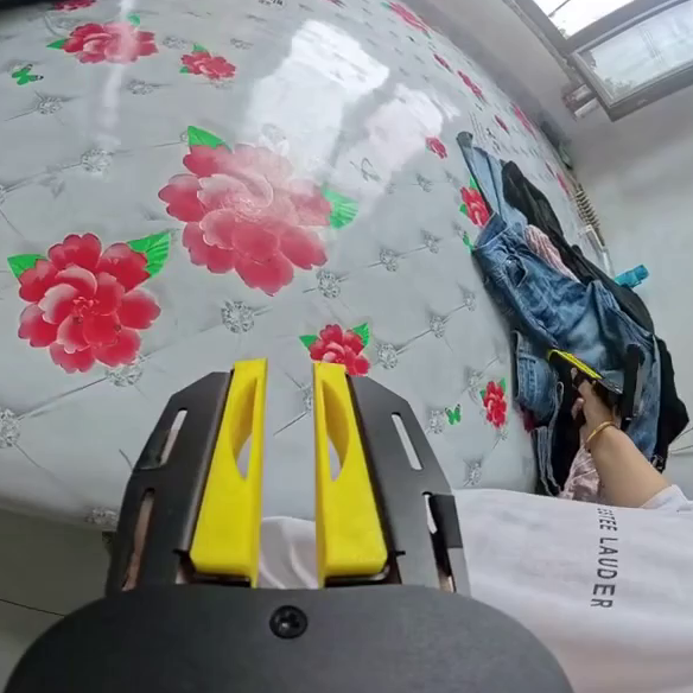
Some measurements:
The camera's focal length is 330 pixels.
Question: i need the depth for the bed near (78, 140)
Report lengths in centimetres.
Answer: It's roughly 24.0 cm from the lens.

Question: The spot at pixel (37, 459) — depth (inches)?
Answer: The depth is 6.9 in.

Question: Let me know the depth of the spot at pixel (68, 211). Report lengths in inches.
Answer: 8.9 in, roughly.

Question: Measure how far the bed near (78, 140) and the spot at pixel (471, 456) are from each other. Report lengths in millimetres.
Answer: It's about 643 mm.

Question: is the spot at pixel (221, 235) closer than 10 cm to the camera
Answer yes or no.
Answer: No

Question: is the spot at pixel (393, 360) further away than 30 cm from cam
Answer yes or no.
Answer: Yes

